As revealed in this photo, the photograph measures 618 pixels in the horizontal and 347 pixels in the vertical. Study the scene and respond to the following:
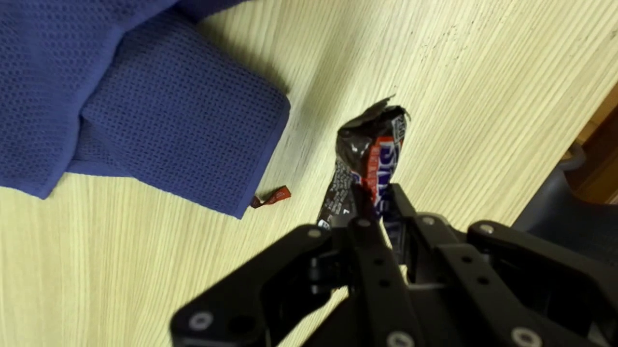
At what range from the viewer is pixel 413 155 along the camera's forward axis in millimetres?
318

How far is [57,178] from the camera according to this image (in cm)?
33.2

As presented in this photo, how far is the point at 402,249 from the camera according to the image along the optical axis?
0.457 ft

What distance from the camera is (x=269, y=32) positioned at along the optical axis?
0.895 ft

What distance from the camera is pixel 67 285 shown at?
41.2cm

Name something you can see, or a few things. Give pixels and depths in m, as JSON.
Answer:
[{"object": "folded dark blue cloth", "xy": [193, 110], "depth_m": 0.260}, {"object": "table", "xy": [464, 121], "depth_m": 0.301}, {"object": "crumpled dark brown wrapper", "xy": [357, 145], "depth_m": 0.153}]

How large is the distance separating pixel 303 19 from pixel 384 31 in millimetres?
62

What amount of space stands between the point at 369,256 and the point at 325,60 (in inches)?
8.40

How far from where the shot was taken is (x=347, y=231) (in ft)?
0.41

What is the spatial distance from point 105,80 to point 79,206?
0.540ft

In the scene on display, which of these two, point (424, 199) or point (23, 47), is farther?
point (424, 199)

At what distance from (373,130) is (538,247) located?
0.241 ft

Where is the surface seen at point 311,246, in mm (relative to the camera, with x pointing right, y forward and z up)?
(0, 114, -24)

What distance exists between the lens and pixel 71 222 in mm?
370

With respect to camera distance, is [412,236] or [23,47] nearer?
[412,236]

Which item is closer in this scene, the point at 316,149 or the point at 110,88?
the point at 110,88

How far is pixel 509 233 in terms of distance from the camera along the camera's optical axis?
0.397 ft

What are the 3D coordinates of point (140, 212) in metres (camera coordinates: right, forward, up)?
(-0.173, 0.360, -0.040)
